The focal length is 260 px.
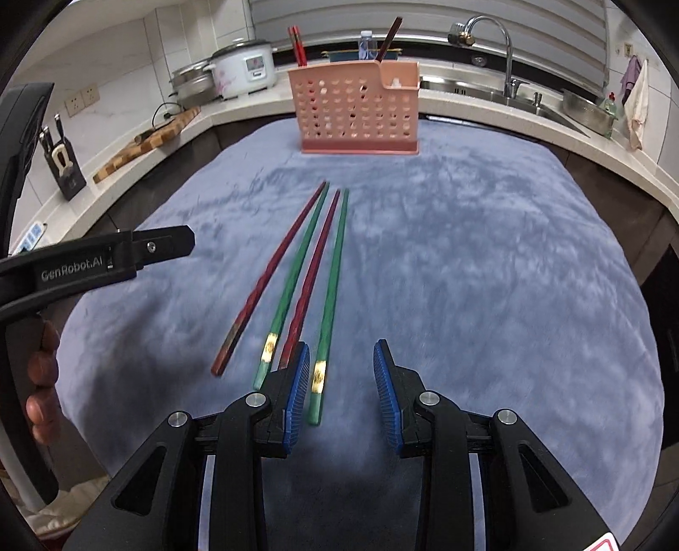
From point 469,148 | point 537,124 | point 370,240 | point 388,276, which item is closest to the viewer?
point 388,276

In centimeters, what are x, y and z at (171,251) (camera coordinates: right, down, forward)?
(-9.2, -1.8, 12.1)

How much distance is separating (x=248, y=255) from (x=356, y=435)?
0.179 m

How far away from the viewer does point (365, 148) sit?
35.3 cm

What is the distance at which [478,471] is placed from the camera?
103 millimetres

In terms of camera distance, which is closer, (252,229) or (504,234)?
(504,234)

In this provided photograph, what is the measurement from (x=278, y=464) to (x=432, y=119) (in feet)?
2.124

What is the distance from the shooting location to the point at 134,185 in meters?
0.451

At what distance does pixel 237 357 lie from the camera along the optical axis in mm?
170

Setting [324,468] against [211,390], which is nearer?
[324,468]

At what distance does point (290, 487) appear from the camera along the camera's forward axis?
0.369 ft

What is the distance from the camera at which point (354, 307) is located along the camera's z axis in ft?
0.610

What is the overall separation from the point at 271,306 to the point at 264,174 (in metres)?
0.236

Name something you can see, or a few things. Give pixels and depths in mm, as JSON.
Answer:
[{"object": "blue cloth", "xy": [488, 276], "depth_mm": 187}, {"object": "pink holder", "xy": [356, 115], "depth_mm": 314}]

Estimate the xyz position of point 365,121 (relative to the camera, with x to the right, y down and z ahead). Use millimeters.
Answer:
(34, -231, 319)

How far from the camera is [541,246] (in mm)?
200

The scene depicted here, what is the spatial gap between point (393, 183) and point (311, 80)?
19.8 centimetres

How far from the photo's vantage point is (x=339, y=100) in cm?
30.3
